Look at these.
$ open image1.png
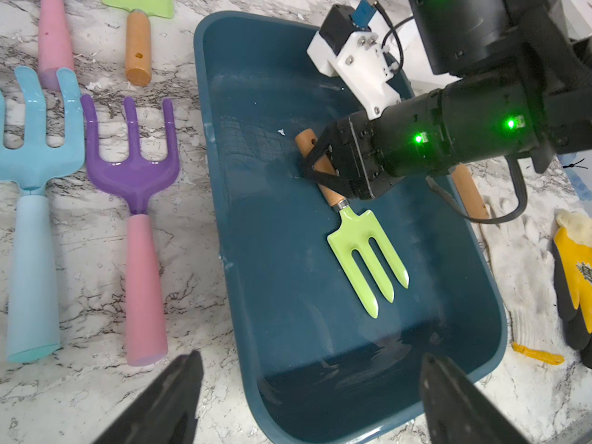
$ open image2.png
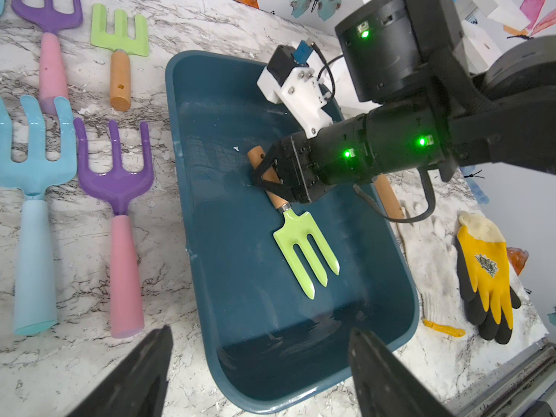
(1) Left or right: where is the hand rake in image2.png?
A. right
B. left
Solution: B.
